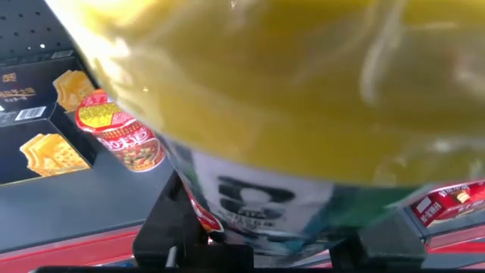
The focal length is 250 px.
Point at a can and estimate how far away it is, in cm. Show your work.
Location: (120, 132)
Opposite edges: (82, 101), (158, 165)
Size in the image = sqrt((158 - 82)^2 + (165 - 101)^2) = 99 px
Actual size ≈ 12.2 cm
Distance from the camera = focal length * actual size / size in the image = 250 * 12.2 / 99 = 30.8 cm
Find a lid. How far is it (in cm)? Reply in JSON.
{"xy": [100, 117], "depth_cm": 28.4}
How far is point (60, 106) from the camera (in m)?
0.312
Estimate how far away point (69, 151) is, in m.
0.329
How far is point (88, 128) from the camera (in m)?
0.274
